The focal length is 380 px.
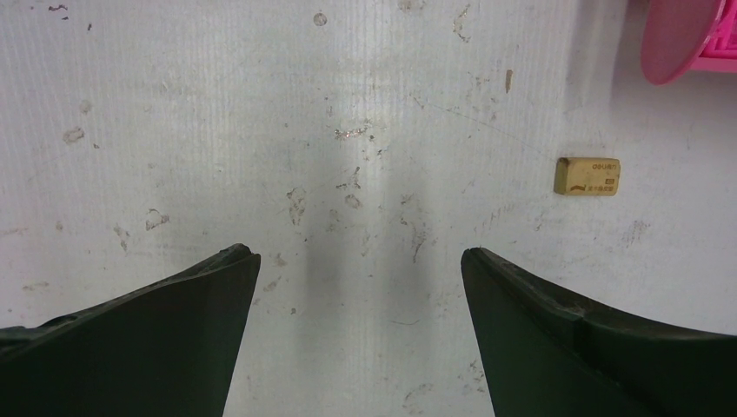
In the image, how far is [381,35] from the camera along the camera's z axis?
20.4 cm

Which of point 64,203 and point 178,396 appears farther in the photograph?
point 64,203

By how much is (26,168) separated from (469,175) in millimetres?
245

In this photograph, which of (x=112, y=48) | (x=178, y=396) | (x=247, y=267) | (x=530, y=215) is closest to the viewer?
(x=178, y=396)

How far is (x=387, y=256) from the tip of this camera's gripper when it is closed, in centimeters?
8.1

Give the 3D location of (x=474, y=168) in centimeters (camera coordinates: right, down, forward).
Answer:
(6.4, -2.3, 22.2)

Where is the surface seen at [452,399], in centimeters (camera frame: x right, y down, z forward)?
(5.8, 12.9, 25.2)

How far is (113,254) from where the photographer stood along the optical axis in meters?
0.214

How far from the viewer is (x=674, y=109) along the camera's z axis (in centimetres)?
22.6

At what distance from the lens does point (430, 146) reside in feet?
0.714

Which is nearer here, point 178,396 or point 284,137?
point 178,396

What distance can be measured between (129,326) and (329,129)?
156 mm

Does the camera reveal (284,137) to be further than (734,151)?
No

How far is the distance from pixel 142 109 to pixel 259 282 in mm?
115

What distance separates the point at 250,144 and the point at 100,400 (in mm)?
162

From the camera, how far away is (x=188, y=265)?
219 millimetres

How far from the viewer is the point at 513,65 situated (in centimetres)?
21.3

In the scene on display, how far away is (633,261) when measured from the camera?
0.244 meters

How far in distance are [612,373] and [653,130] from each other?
0.226 metres

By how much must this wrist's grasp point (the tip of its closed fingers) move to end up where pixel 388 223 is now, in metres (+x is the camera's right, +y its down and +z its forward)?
(0.016, -0.009, 0.075)

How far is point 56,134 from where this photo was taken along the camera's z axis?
0.653ft

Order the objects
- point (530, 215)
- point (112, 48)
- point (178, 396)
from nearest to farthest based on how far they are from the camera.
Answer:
point (178, 396)
point (112, 48)
point (530, 215)

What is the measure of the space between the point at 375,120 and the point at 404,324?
0.416ft

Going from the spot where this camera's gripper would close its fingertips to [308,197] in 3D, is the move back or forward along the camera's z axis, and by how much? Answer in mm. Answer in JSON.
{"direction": "forward", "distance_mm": 68}

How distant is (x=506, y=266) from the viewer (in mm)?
118

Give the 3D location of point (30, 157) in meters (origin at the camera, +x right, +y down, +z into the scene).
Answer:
(-0.180, -0.027, 0.200)

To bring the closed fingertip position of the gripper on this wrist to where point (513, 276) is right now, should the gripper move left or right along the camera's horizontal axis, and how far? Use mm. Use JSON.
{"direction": "right", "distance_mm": 45}
